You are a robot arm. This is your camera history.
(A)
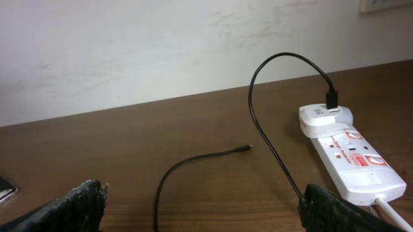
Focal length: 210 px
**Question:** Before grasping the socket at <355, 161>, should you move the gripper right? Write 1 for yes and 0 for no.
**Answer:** 1

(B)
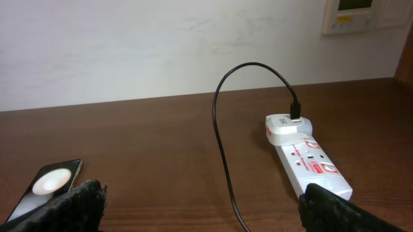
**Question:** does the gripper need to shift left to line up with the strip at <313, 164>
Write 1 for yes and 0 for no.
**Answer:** 0

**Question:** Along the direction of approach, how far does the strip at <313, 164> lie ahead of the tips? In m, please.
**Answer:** 0.171 m.

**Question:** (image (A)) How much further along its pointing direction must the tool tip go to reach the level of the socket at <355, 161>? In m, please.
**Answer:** 0.148 m.

